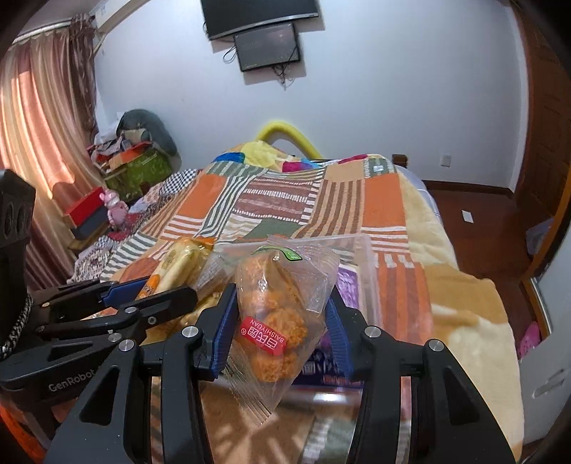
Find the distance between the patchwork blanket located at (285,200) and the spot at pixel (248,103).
About 1.127 meters
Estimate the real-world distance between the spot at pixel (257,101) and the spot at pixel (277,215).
About 1.152 meters
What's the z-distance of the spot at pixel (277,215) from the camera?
About 0.534 meters
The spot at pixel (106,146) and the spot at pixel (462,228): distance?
About 2.685 meters
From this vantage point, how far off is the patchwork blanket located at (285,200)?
About 0.558 meters
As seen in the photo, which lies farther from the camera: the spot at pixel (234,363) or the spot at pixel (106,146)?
The spot at pixel (106,146)
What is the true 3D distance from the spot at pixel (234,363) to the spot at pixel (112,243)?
About 0.943 meters
